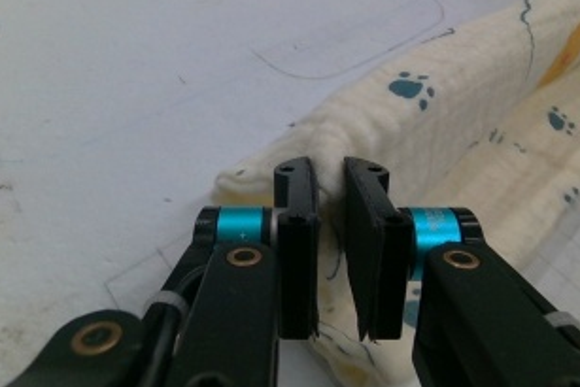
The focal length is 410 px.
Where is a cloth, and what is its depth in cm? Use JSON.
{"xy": [497, 116], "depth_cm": 18.8}
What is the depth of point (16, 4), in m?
0.20
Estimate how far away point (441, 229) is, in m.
0.08
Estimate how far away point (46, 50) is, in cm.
18.9
